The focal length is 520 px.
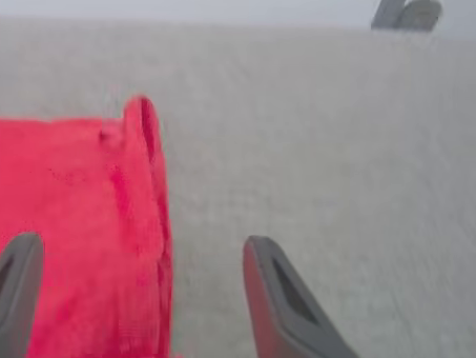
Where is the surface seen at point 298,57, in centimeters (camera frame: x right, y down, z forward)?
(3.9, -7.9, 35.1)

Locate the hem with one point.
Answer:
[145,202]

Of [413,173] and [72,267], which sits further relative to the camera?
[413,173]

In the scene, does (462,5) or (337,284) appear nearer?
(337,284)

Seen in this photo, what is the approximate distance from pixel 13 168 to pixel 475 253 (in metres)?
0.228

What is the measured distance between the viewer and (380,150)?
30.7cm

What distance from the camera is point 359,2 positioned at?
1.792 ft

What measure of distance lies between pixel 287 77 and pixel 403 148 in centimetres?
7.9

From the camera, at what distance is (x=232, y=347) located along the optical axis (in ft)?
0.724

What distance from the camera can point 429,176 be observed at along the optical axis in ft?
0.988

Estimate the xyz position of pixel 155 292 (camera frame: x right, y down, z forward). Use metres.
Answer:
(-0.035, 0.047, 0.217)

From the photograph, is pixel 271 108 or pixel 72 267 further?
pixel 271 108

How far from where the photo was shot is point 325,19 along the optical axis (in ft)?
1.825

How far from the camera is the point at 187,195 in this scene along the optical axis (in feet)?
0.857

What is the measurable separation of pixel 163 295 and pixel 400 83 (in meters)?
0.214

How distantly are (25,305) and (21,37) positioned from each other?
11.05 inches

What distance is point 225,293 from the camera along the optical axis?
0.234 metres

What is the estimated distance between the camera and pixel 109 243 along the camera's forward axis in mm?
229
